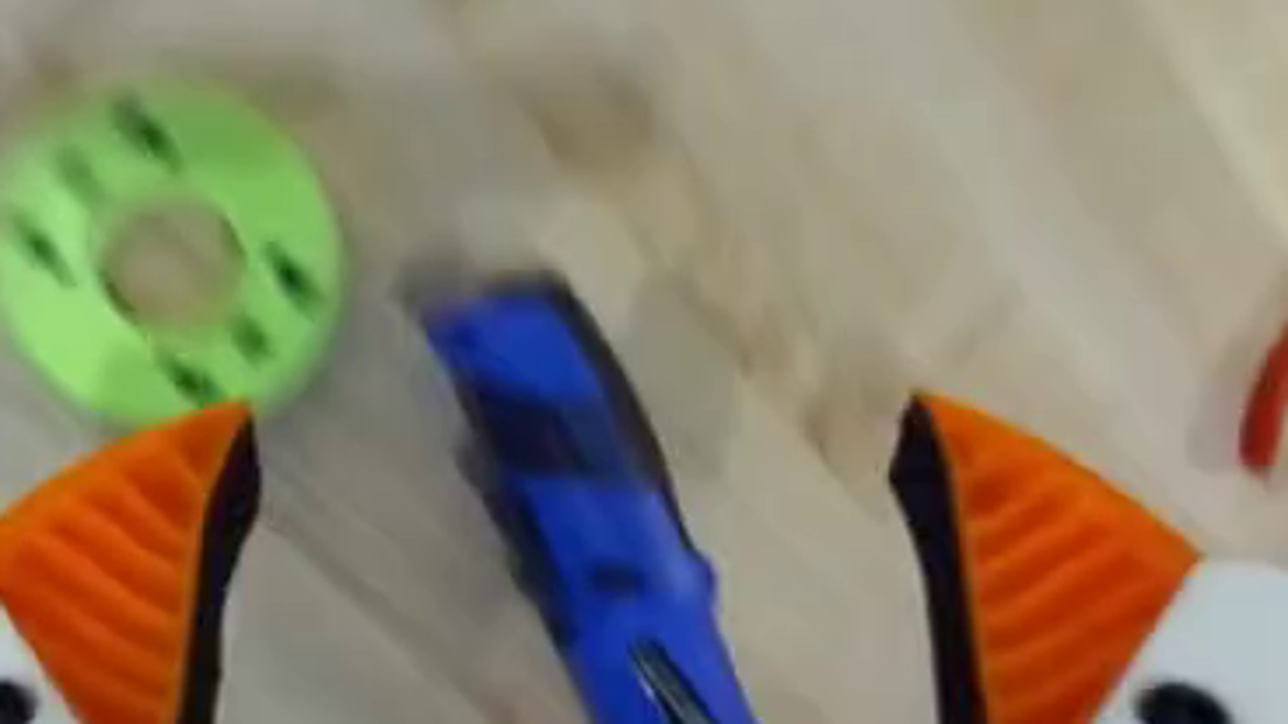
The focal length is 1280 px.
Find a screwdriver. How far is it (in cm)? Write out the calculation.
Position in the image: (610, 589)
Edge pixels: (547, 621), (701, 553)
Span in the image = √((701 − 547)² + (621 − 553)²) = 168 px
True span ≈ 5.0 cm
Distance from the camera = focal length × true span / span in the image = 1280 × 5.0 / 168 = 38.1 cm
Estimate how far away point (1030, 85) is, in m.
0.429
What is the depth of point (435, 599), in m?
0.402
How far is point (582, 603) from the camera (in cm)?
37.8
